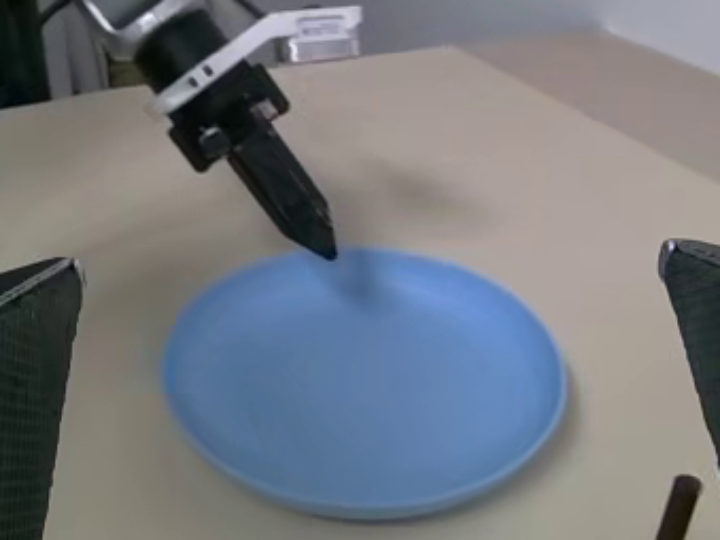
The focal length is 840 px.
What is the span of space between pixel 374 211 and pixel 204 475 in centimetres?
25.3

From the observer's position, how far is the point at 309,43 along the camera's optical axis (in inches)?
16.51

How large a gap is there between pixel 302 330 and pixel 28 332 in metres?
0.347

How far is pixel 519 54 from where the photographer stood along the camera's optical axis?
87.5cm

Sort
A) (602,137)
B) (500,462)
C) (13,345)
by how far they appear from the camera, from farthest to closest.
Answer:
(602,137) → (500,462) → (13,345)

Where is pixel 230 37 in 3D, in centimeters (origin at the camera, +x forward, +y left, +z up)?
(43.0, 6.8, 12.2)

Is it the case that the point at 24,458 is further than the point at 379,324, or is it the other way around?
the point at 379,324

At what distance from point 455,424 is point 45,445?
305mm

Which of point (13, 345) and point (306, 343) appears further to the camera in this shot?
point (306, 343)

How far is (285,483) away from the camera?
0.335m

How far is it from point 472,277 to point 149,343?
6.84 inches

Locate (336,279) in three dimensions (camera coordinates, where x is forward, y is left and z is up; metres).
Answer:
(0.462, 0.013, -0.005)

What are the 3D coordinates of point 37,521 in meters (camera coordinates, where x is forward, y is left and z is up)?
(0.081, 0.032, -0.025)

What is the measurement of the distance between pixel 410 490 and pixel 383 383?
7.1 centimetres

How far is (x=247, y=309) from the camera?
1.412 feet

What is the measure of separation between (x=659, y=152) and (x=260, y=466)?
17.98 inches

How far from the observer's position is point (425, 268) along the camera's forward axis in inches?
18.38

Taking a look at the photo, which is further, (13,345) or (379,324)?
(379,324)

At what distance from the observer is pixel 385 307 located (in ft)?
1.474

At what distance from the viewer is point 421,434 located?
370 mm

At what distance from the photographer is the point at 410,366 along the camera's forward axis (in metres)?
0.413

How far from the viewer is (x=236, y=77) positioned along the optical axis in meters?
0.423

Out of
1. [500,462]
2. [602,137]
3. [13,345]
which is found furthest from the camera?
[602,137]
